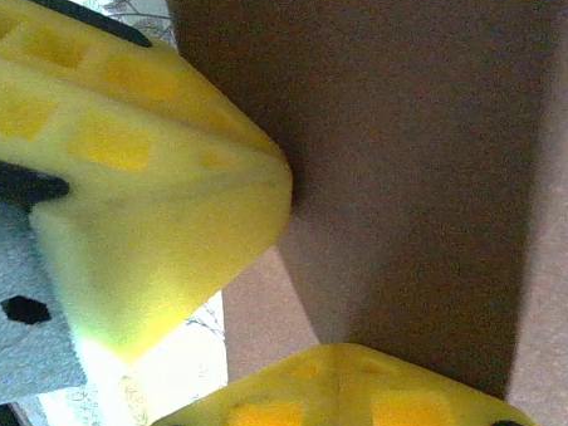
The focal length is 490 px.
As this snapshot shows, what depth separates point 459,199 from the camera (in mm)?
69

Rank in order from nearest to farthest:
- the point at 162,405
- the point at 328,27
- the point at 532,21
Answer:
the point at 532,21 → the point at 328,27 → the point at 162,405

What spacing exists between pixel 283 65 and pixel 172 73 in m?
0.019

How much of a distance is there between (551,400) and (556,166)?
3.3 cm

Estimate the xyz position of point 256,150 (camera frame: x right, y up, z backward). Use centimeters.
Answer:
(-0.4, 1.0, -8.0)

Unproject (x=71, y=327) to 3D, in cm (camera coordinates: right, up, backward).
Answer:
(-2.8, -1.5, -6.9)

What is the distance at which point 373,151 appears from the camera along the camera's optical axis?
7.8cm

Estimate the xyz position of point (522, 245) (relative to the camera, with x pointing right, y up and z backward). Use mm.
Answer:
(32, -5, -64)

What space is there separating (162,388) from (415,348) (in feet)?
0.341

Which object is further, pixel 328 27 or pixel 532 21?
pixel 328 27

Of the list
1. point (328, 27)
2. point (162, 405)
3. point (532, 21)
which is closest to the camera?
point (532, 21)

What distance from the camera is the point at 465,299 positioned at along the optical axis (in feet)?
0.239

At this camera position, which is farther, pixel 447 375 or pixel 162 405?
pixel 162 405

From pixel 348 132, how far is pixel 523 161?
2.9cm

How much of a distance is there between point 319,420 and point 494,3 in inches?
2.32

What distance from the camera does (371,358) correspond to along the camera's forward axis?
8.3 cm

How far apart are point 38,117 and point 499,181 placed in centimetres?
6.1

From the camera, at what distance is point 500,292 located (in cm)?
6.8

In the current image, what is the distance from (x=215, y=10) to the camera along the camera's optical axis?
98 mm

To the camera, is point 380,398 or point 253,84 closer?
point 380,398

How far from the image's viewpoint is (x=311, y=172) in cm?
9.0

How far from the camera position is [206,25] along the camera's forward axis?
0.101 metres

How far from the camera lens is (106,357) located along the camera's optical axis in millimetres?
74
